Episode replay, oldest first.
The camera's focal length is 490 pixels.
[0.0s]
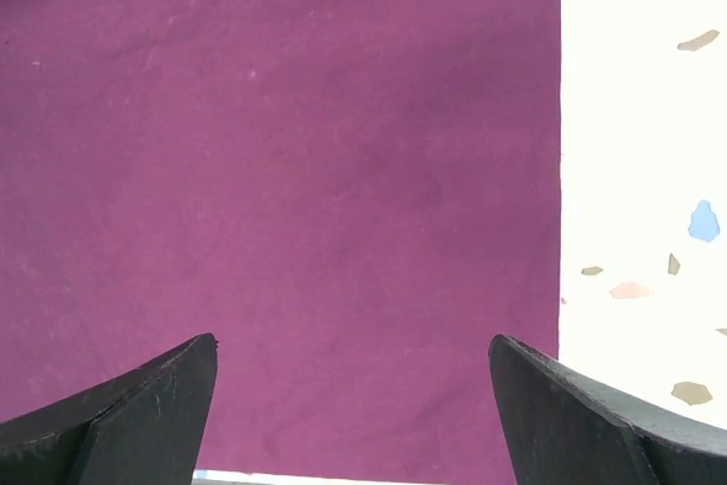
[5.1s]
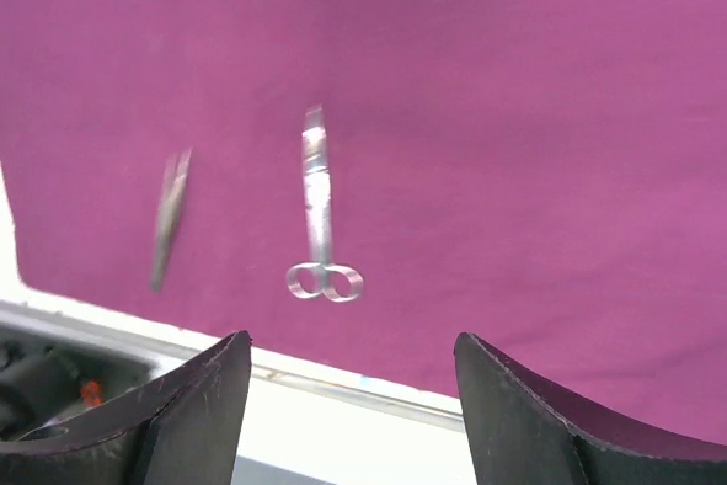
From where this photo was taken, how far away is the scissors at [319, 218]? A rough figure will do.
34 cm
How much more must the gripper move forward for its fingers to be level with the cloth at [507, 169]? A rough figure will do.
16 cm
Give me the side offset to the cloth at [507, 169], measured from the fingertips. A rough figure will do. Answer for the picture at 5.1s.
Right 9 cm
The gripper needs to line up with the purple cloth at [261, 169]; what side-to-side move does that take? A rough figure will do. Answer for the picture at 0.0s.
Left 5 cm
